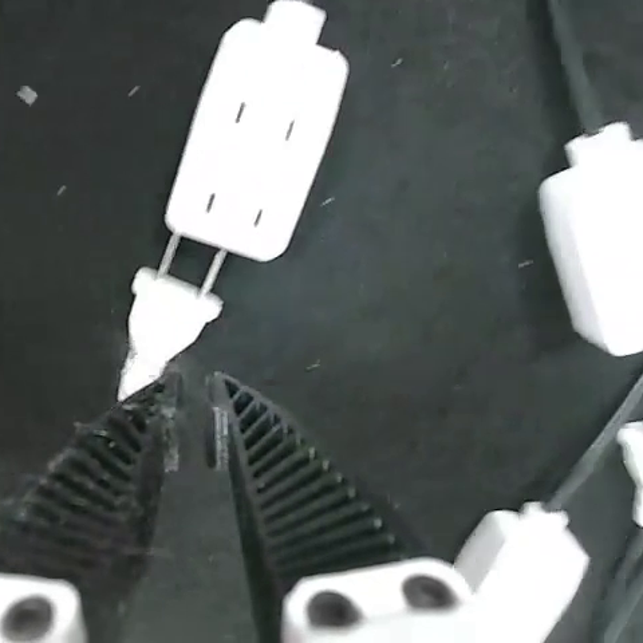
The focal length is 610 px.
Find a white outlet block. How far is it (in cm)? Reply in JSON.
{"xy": [253, 133], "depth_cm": 13.7}
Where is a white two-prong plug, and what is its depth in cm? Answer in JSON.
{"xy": [170, 311], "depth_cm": 17.0}
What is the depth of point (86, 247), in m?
0.167
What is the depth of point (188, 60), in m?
0.148
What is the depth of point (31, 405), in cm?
18.7
